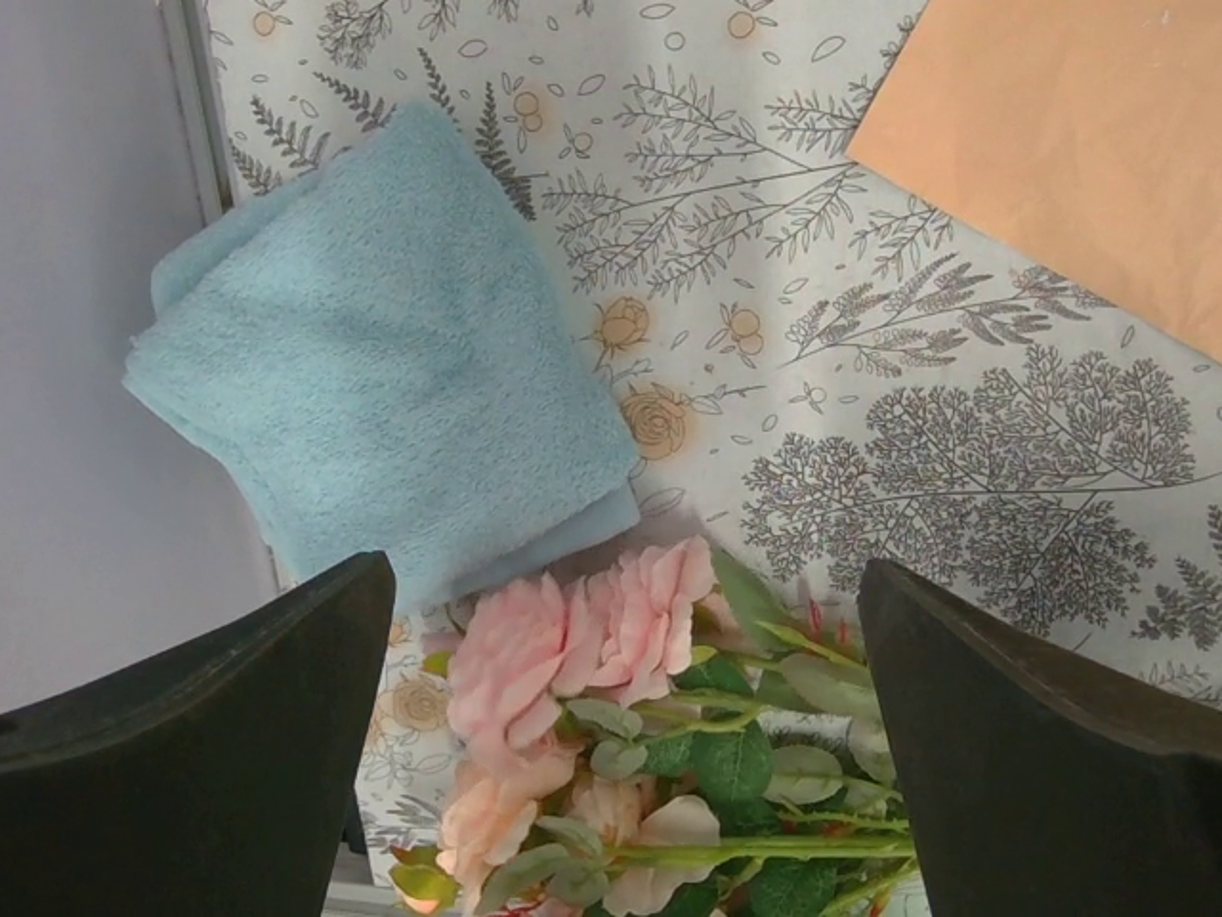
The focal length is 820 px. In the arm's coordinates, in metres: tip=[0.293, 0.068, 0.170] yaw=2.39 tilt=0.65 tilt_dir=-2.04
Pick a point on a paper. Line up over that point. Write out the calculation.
Paper: pixel (1192, 144)
Where the gripper would land: (725, 412)
Offset right in the image ≈ 0.141 m
Offset up in the image ≈ 0.091 m
Image right, in the arm's axes = (cos(yaw), sin(yaw)) = (cos(2.39), sin(2.39)) = (-0.731, 0.683)
Image up, in the arm's axes = (-sin(yaw), cos(yaw)) = (-0.683, -0.731)
Move = offset right × image right + offset up × image up = 0.141 × (-0.731, 0.683) + 0.091 × (-0.683, -0.731) = (-0.165, 0.030) m
Target = tip + move = (0.293, 0.068) + (-0.165, 0.030) = (0.128, 0.098) m
Length of the move = √((-0.165)² + 0.030²) = 0.168 m
Lined up before moving (within 0.02 m)? 0.168 ≥ 0.02, so no
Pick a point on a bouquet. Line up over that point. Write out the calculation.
Bouquet: pixel (640, 803)
Where the gripper would land: (725, 412)
Offset right in the image ≈ -0.026 m
Offset up in the image ≈ -0.153 m
Image right, in the arm's axes = (cos(yaw), sin(yaw)) = (cos(2.39), sin(2.39)) = (-0.731, 0.683)
Image up, in the arm's axes = (-sin(yaw), cos(yaw)) = (-0.683, -0.731)
Move = offset right × image right + offset up × image up = -0.026 × (-0.731, 0.683) + (-0.153) × (-0.683, -0.731) = (0.124, 0.094) m
Target = tip + move = (0.293, 0.068) + (0.124, 0.094) = (0.417, 0.162) m
Length of the move = √(0.124² + 0.094²) = 0.156 m
Lined up before moving (within 0.02 m)? 0.156 ≥ 0.02, so no
